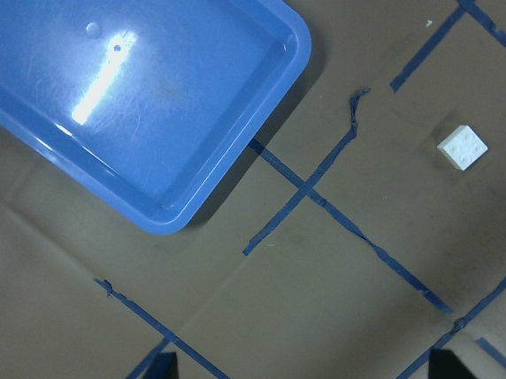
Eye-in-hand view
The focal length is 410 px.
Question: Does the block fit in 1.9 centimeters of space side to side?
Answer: no

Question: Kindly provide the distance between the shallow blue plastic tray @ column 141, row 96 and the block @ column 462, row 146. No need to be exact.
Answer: 33 centimeters

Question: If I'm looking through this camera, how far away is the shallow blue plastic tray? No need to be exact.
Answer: 43 centimeters

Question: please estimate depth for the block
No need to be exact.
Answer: 41 centimeters

